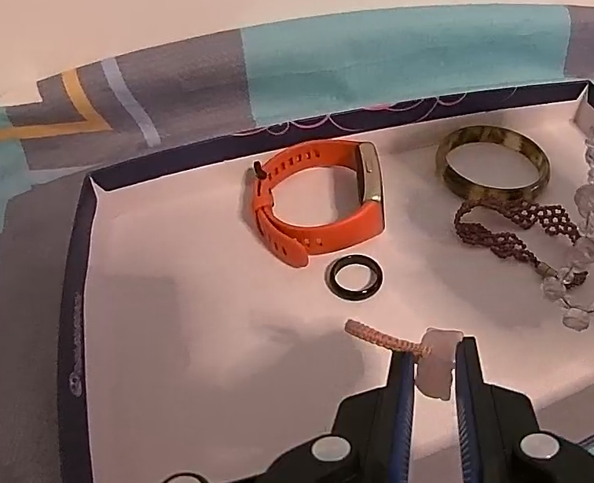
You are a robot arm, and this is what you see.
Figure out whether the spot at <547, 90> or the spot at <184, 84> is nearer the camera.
the spot at <547, 90>
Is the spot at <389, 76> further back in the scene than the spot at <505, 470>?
yes
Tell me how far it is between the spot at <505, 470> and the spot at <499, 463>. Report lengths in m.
0.002 m
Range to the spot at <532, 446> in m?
0.070 m
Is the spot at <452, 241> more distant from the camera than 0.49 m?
no
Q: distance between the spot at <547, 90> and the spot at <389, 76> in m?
0.110 m
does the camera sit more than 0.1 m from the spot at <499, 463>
no
